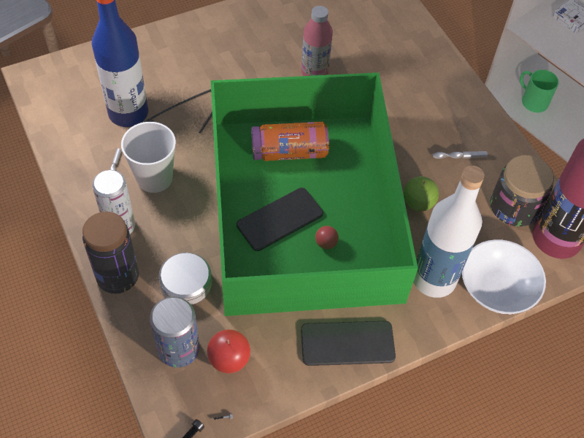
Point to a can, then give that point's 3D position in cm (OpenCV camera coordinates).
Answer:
[114,196], at (-28.1, -3.6, 133.0)

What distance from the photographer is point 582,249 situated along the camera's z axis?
1461mm

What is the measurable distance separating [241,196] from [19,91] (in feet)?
1.605

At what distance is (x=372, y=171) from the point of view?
5.019ft

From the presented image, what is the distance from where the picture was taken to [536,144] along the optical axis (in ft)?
8.248

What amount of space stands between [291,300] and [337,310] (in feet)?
0.286

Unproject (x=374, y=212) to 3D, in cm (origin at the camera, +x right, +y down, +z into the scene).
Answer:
(14.6, -1.2, 148.3)

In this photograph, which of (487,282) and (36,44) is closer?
(487,282)

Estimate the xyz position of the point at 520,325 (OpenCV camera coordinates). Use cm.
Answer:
(59.4, 27.7, 219.2)

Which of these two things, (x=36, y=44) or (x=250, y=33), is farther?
(x=36, y=44)

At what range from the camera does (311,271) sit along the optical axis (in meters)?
1.415

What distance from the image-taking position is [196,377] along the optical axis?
1310 millimetres

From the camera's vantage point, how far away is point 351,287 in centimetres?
132.4

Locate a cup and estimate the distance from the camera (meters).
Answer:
(147, 150), 1.493 meters

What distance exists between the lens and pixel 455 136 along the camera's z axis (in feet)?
5.196

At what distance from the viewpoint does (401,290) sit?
134.9cm

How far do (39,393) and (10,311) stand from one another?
244 millimetres

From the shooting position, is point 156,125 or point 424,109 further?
point 424,109

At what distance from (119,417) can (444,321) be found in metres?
0.977
